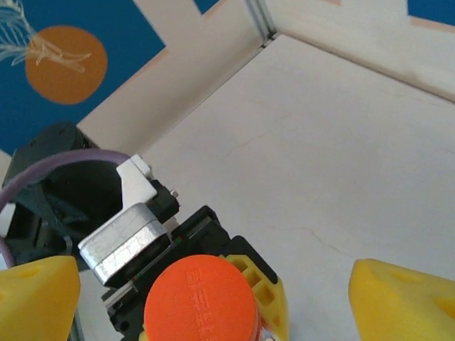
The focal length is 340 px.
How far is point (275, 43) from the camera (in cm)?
79.7
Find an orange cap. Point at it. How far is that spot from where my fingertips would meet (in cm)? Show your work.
Where the fingertips would meet: at (214, 273), depth ≈ 9.4 cm
Orange cap: at (200, 309), depth ≈ 14.5 cm
Forward = object depth - fingertip depth = 14.5 - 9.4 = 5.1 cm
Right of the fingertips ≈ -0.5 cm
Down from the fingertips ≈ 3.4 cm
Total distance = sqrt(forward^2 + right^2 + down^2) = sqrt(5.1^2 + (-0.5)^2 + 3.4^2) = 6.1 cm
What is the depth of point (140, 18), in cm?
70.6
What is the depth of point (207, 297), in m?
0.15
